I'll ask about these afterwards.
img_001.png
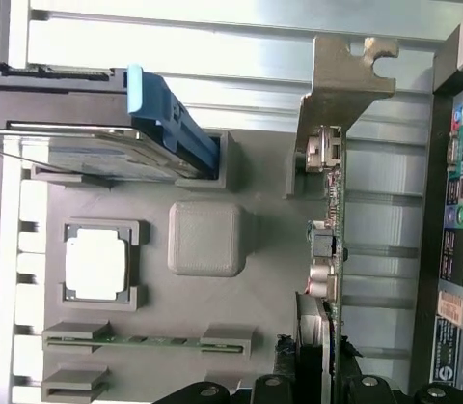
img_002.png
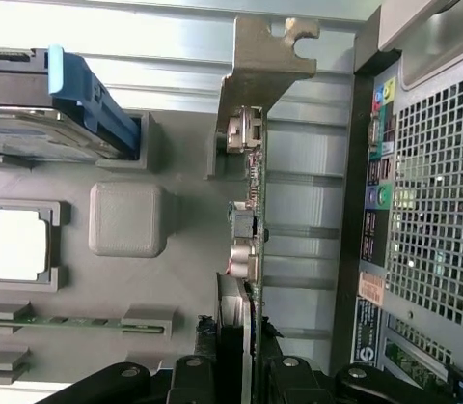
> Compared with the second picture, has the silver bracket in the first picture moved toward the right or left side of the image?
Right
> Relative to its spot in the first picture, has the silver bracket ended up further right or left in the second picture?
Left
